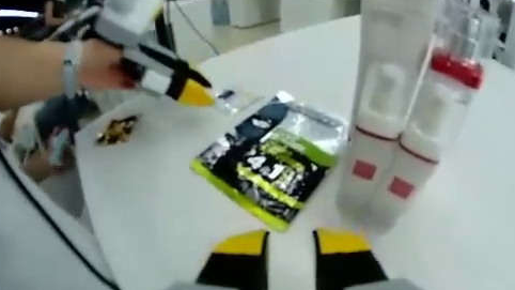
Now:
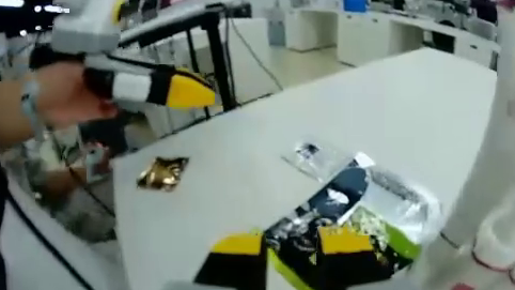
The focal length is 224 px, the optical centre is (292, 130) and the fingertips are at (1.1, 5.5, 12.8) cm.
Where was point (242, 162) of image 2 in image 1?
[181, 110]
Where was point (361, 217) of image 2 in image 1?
[280, 136]
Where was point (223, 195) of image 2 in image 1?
[166, 137]
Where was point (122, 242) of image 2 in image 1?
[85, 195]
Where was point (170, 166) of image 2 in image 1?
[122, 125]
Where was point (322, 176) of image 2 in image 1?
[248, 110]
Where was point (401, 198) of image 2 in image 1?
[316, 121]
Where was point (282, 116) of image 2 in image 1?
[216, 72]
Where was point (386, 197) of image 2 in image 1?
[303, 121]
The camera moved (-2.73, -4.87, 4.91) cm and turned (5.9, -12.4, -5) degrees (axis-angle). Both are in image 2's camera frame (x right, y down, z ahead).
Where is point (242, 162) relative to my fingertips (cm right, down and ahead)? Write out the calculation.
Match in image 1: (181, 110)
Lens distortion: too large to triangulate
Estimated depth ≈ 27.4 cm
Right of the camera ≈ -6.3 cm
Down from the camera ≈ 3.9 cm
From the fingertips = (right, down, depth) - fingertips = (-6.3, 3.9, 27.4) - (1.1, 5.5, 12.8) = (-7.4, -1.6, 14.6) cm
Between the fingers? no
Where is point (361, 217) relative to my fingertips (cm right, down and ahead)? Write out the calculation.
Match in image 1: (280, 136)
Lens distortion: too large to triangulate
Estimated depth ≈ 19.7 cm
Right of the camera ≈ 6.7 cm
Down from the camera ≈ 8.4 cm
From the fingertips = (right, down, depth) - fingertips = (6.7, 8.4, 19.7) - (1.1, 5.5, 12.8) = (5.6, 2.9, 6.9) cm
Between the fingers? no
